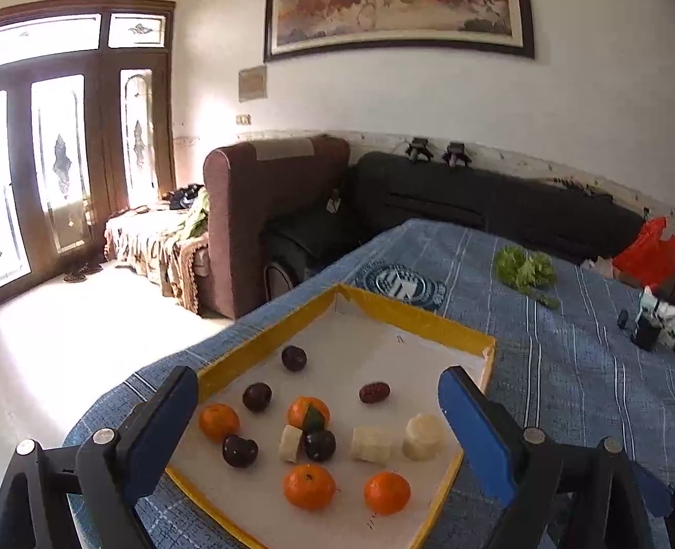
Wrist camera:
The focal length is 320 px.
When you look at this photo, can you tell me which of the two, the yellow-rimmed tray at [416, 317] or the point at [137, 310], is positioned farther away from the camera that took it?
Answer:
point at [137, 310]
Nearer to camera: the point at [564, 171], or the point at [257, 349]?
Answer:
point at [257, 349]
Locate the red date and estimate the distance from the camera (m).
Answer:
[375, 392], 0.29 m
